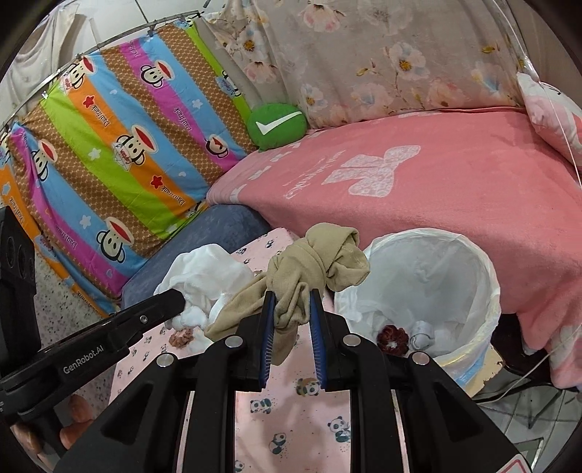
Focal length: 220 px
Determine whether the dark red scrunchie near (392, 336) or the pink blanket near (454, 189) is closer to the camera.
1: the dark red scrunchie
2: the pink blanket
2
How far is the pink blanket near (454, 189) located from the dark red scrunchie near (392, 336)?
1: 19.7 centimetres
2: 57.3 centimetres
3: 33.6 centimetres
3
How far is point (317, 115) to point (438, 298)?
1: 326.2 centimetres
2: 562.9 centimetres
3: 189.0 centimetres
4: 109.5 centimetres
4
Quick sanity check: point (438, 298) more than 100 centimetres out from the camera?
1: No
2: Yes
1
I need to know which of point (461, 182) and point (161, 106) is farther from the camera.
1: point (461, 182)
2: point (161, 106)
2
